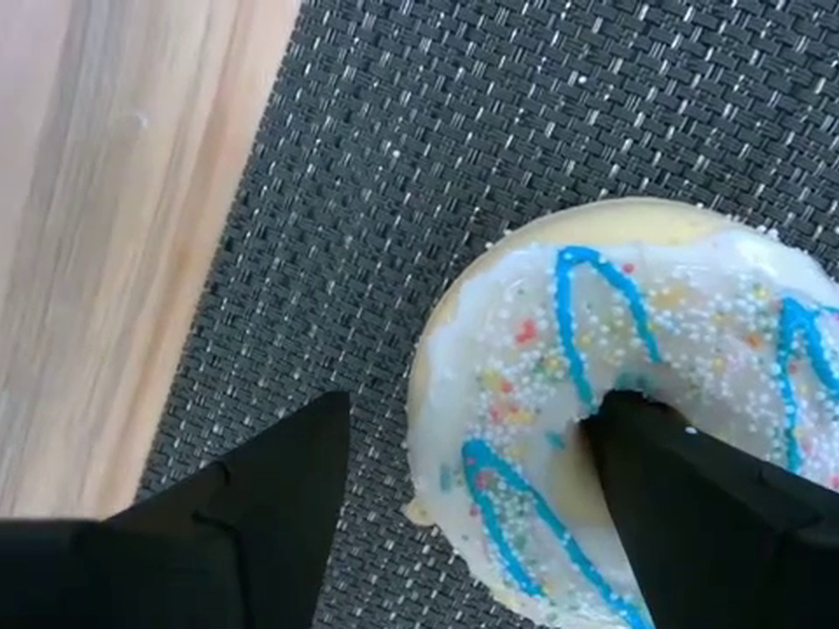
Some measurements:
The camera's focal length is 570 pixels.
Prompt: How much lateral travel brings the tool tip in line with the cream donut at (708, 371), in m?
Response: 0.038 to the right

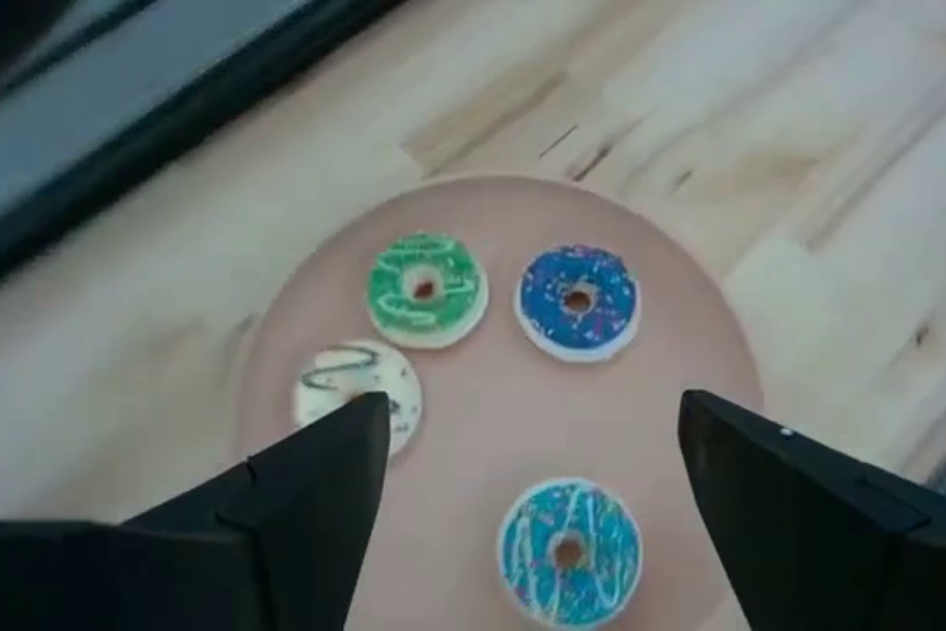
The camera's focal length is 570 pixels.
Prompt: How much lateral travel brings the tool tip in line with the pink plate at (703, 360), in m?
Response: 0.071 to the right

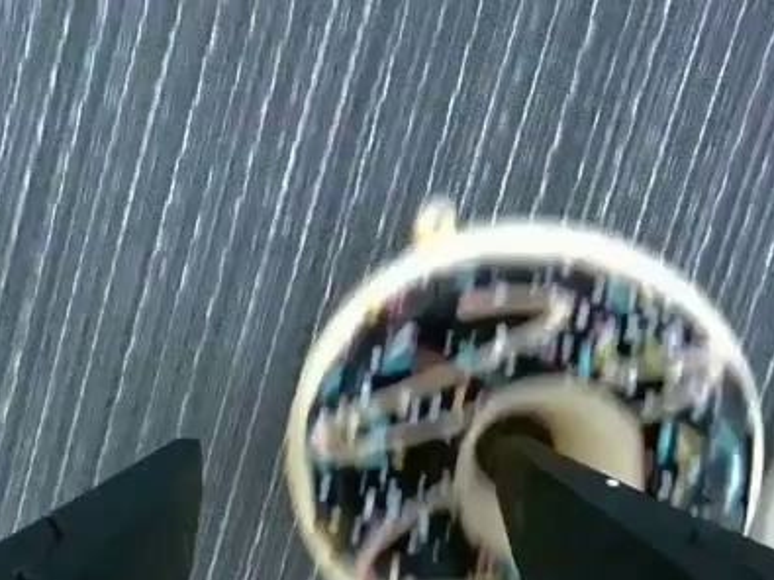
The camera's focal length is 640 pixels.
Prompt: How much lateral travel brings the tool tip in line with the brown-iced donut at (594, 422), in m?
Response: 0.038 to the right

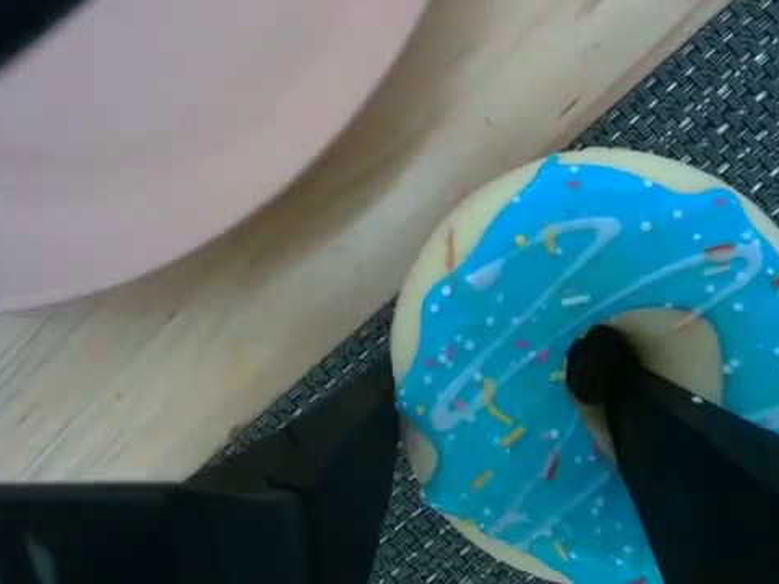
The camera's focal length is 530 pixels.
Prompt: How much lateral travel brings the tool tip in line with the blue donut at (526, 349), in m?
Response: 0.001 to the right

